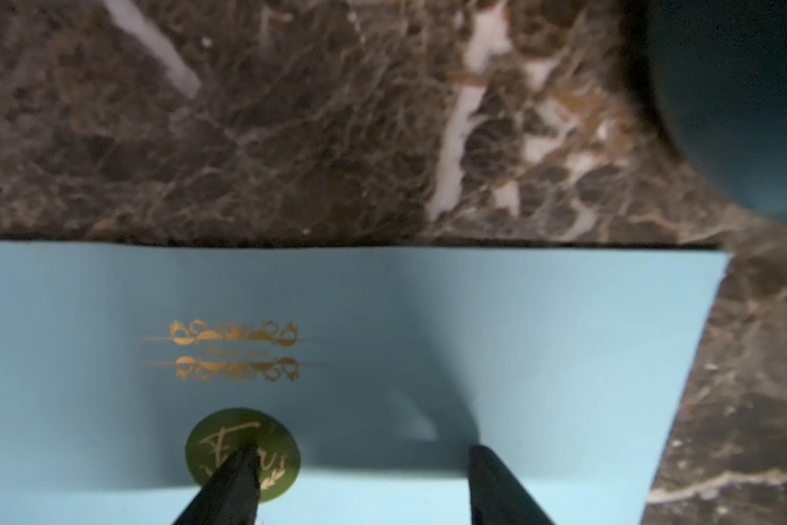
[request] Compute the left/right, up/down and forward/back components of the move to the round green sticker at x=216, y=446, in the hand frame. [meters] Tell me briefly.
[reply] 0.035 meters to the left, 0.006 meters up and 0.000 meters back from the fingertips.
